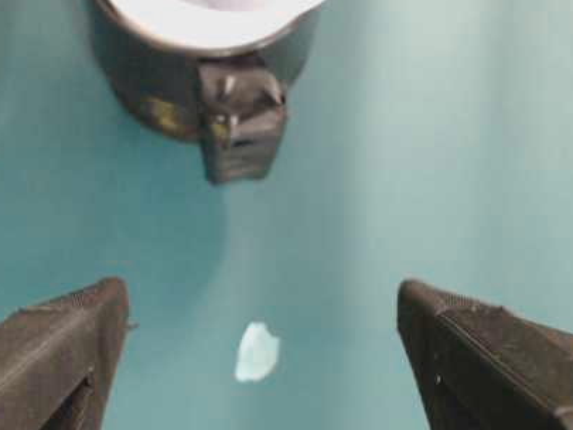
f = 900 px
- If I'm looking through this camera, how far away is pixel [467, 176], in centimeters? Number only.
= 30.2
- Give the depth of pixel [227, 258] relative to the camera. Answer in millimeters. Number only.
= 284
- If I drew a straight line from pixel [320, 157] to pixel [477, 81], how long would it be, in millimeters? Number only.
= 63
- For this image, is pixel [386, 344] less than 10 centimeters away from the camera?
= Nope
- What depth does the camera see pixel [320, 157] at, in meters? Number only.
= 0.298
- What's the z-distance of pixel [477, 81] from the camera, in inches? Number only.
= 12.3
